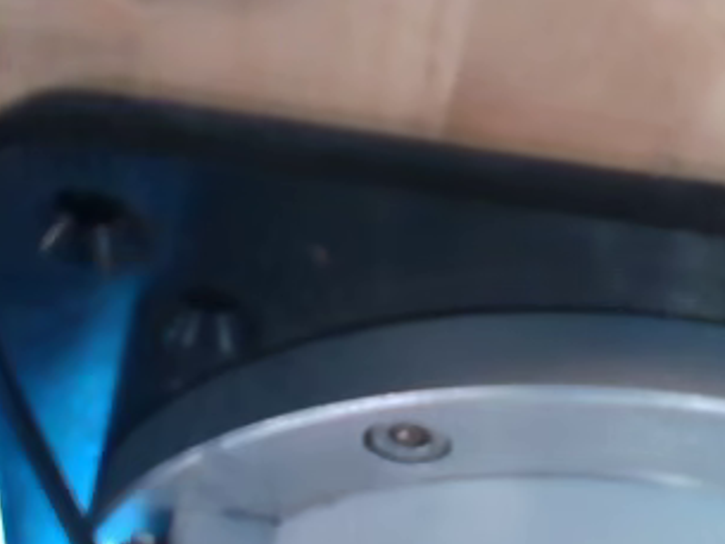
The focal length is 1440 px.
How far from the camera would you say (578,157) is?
12.4 cm

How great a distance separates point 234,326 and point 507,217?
0.032m

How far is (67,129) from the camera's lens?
12.1 centimetres

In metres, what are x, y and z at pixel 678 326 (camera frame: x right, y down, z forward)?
(0.028, 0.005, 0.131)

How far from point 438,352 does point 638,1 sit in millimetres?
39

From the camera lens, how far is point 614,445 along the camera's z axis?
5.28 inches

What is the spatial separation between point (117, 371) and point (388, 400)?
0.107ft

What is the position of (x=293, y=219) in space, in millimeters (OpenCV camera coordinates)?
(-6, -5, 127)

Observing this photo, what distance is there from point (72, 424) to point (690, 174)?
7.4cm

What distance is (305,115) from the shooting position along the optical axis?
12.2 cm

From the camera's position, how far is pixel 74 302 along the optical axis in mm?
140

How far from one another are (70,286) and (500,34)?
0.050 meters

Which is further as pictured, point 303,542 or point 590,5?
point 303,542

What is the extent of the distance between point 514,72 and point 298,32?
0.70 inches

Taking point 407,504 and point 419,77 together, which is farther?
point 407,504

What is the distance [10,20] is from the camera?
116 mm

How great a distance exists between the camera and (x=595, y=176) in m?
0.124

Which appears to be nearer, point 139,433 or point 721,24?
point 721,24

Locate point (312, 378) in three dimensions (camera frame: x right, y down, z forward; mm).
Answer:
(-5, 10, 138)

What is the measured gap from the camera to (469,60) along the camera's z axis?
11.6 centimetres

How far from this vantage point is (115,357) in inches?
5.82
